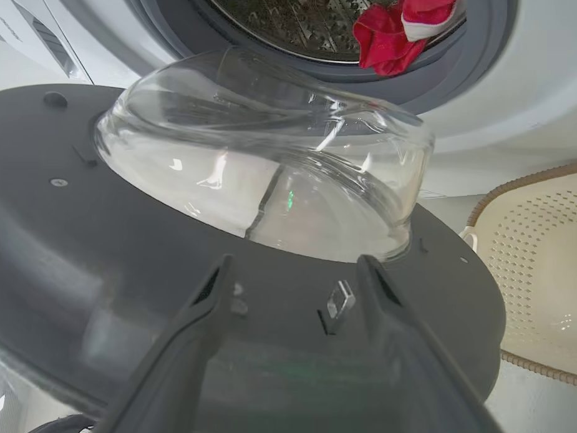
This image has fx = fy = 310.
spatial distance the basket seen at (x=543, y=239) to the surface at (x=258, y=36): 18.1 inches
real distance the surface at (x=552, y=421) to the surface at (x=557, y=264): 8.8 inches
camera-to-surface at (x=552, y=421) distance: 16.4 inches
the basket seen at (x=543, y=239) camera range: 16.3 inches
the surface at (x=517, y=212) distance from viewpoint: 16.1 inches
